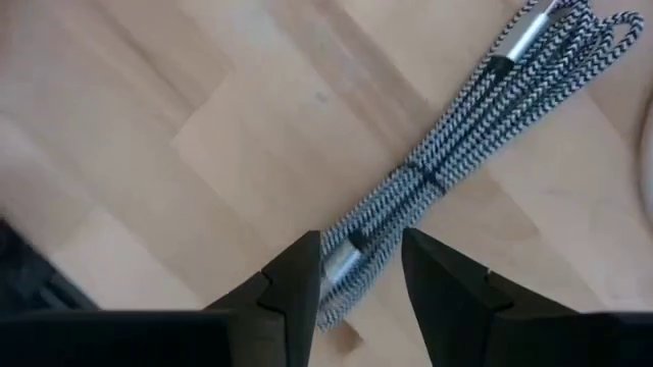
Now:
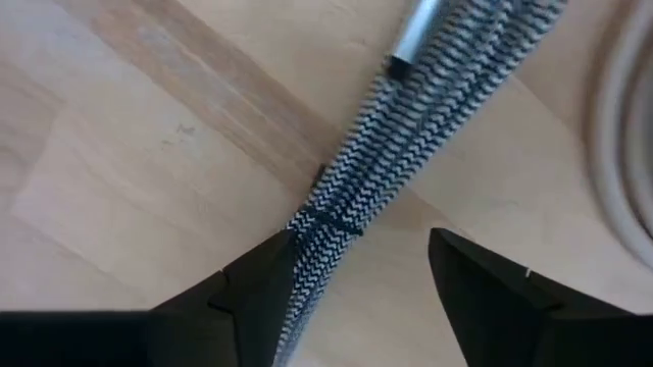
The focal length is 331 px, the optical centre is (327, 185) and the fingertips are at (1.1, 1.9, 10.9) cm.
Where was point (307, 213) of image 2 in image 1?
[406, 165]
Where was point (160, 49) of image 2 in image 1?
[317, 35]
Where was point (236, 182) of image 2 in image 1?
[348, 142]
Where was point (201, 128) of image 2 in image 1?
[332, 99]
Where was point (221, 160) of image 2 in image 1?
[342, 123]
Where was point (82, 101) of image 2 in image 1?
[248, 67]
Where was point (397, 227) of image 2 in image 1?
[468, 197]
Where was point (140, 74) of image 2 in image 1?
[297, 52]
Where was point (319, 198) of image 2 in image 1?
[414, 160]
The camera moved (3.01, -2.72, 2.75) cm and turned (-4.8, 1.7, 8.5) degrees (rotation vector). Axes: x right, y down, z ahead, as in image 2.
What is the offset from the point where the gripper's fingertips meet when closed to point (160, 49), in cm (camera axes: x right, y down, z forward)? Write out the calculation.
Same point in image 1: (317, 35)
Lens distortion: small
Without the rotation = (317, 35) rotated by (4.8, -1.7, -8.5) degrees = (281, 4)
Parallax in x = 281 − 160 = 121 px
Pixels from centre = 281 − 327 = -46 px
Depth = (focal length × move right − pixels from centre × move ahead) ÷ parallax = (331 × 3.01 − (-46) × 2.75) ÷ 121 = (996.31 − (-126.5)) ÷ 121 = 1122.81 ÷ 121 = 9.3 cm
Right of the camera = (x − centre x) × depth ÷ focal length = (160 − 327) × 9.3 ÷ 331 = -4.7 cm
Down from the camera = (y − centre y) × depth ÷ focal length = (49 − 185) × 9.3 ÷ 331 = -3.8 cm
Offset = (right, down, depth) − fingertips = (-4.7, -3.8, 9.3) − (1.1, 1.9, 10.9) = (-5.8, -5.7, -1.6) cm
Is that point where the fingertips would close? no
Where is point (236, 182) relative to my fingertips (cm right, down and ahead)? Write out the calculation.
Same point in image 1: (348, 142)
Lens distortion: small
Without the rotation = (348, 142) rotated by (4.8, -1.7, -8.5) degrees = (330, 112)
Parallax in x = 330 − 236 = 94 px
Pixels from centre = 330 − 327 = 3 px
Depth = (focal length × move right − pixels from centre × move ahead) ÷ parallax = (331 × 3.01 − 3 × 2.75) ÷ 94 = (996.31 − 8.25) ÷ 94 = 988.06 ÷ 94 = 10.5 cm
Right of the camera = (x − centre x) × depth ÷ focal length = (236 − 327) × 10.5 ÷ 331 = -2.9 cm
Down from the camera = (y − centre y) × depth ÷ focal length = (182 − 185) × 10.5 ÷ 331 = -0.1 cm
Offset = (right, down, depth) − fingertips = (-2.9, -0.1, 10.5) − (1.1, 1.9, 10.9) = (-4.0, -2.0, -0.4) cm
Is that point where the fingertips would close? no
